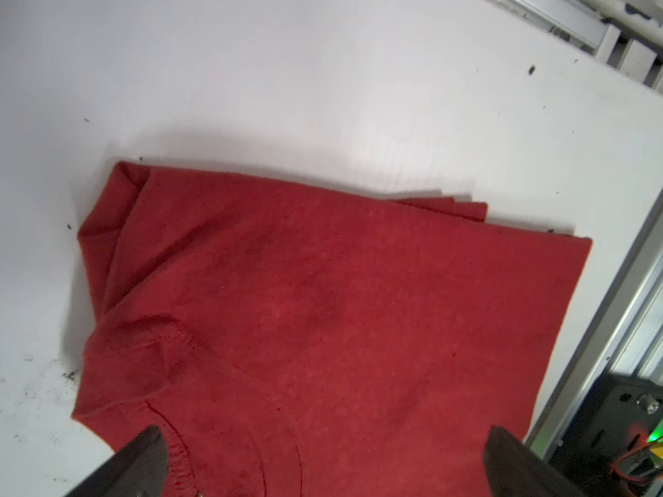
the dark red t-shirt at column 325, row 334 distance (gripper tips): 6.0 cm
